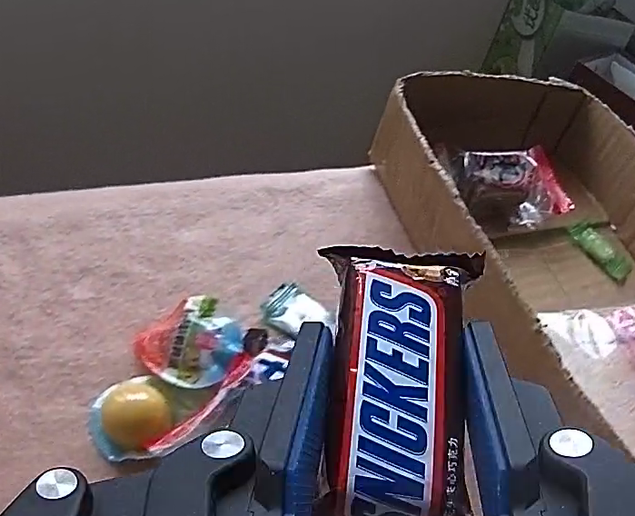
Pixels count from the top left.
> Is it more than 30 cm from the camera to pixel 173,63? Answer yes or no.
Yes.
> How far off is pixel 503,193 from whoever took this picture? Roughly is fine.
The depth is 31 cm.
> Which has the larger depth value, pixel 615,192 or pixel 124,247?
The more distant is pixel 615,192.
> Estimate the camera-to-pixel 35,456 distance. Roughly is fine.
Roughly 19 cm.
